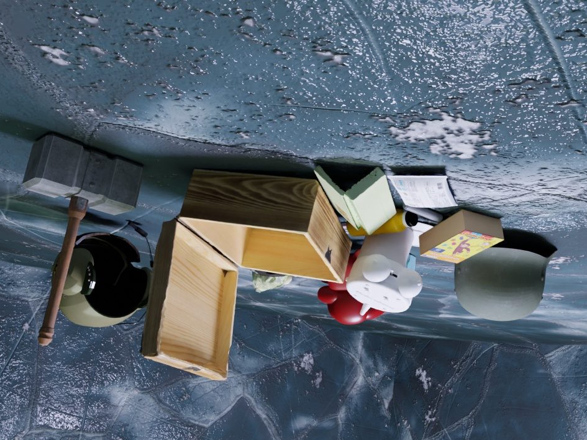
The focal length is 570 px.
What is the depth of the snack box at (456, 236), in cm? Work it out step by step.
Edge pixels: (421, 255), (496, 218)
Actual size ≈ 15.2 cm
Size in the image = sqrt((496 - 421)^2 + (255 - 218)^2) = 84 px
Distance = focal length * actual size / size in the image = 570 * 15.2 / 84 = 103.1 cm
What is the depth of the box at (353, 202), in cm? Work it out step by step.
Edge pixels: (315, 167), (394, 214)
Actual size ≈ 15.1 cm
Size in the image = sqrt((394 - 315)^2 + (214 - 167)^2) = 92 px
Distance = focal length * actual size / size in the image = 570 * 15.1 / 92 = 93.6 cm
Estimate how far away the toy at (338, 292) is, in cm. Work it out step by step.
Edge pixels: (349, 255), (374, 318)
Actual size ≈ 16.2 cm
Size in the image = sqrt((374 - 349)^2 + (318 - 255)^2) = 68 px
Distance = focal length * actual size / size in the image = 570 * 16.2 / 68 = 135.8 cm
